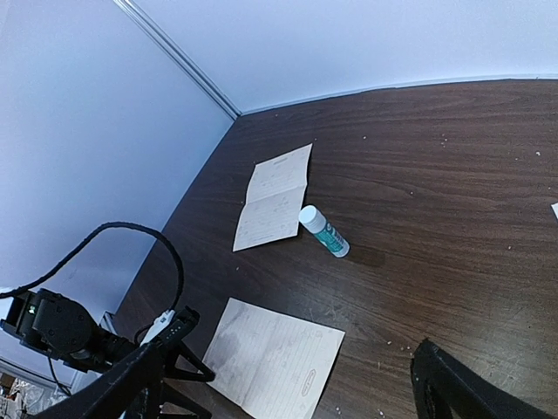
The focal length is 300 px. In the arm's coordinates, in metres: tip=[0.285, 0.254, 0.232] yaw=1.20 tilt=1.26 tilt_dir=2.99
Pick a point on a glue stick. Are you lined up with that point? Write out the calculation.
Glue stick: pixel (310, 217)
Where the gripper would land if it went straight down: (419, 396)
Offset right in the image ~ -0.053 m
Offset up in the image ~ 0.193 m
Image right, in the arm's axes = (cos(yaw), sin(yaw)) = (cos(1.20), sin(1.20)) = (0.362, 0.932)
Image up, in the arm's axes = (-sin(yaw), cos(yaw)) = (-0.932, 0.362)
Move = offset right * image right + offset up * image up = -0.053 * (0.362, 0.932) + 0.193 * (-0.932, 0.362) = (-0.199, 0.020) m
Goal = tip + move = (0.285, 0.254) + (-0.199, 0.020) = (0.086, 0.274) m
Distance to move = sqrt((-0.199)**2 + 0.020**2) = 0.200 m
Lined up (within 0.02 m)? 0.200 >= 0.02, so no
